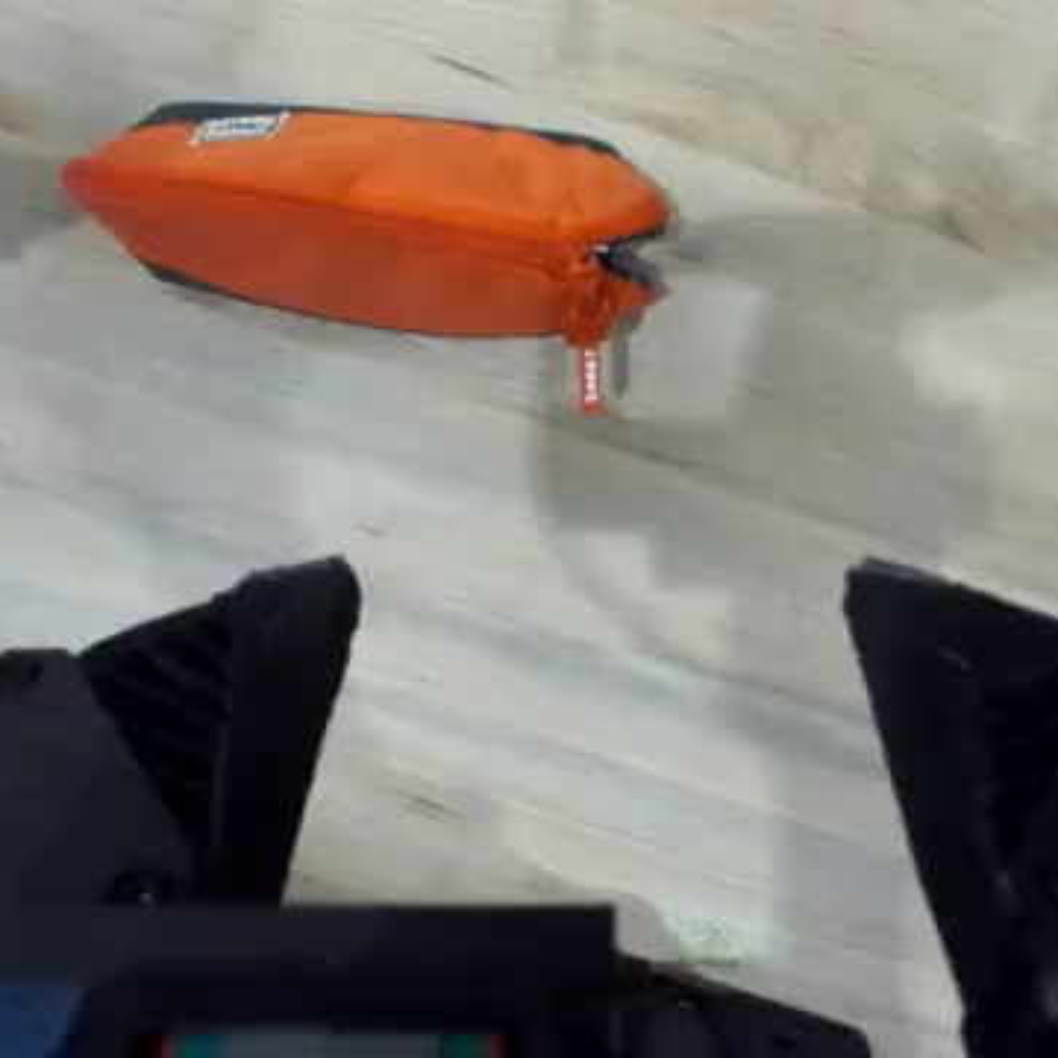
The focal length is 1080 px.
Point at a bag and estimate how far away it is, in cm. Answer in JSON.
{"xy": [365, 216], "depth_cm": 38.6}
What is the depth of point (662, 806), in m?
0.53
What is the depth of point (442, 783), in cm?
53.1
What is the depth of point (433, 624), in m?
0.52
